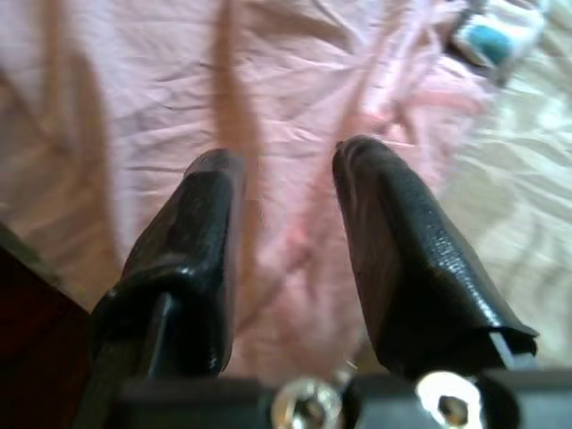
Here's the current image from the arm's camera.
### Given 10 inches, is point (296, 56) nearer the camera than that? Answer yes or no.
yes

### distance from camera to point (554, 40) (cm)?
About 24.1 centimetres from the camera.

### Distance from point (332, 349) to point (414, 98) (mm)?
Straight line: 138 millimetres.

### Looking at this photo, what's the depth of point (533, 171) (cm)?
That's 19.5 centimetres.

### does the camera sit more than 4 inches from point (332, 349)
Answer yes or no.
yes

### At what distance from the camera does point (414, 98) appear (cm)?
Estimated at 19.4 centimetres.

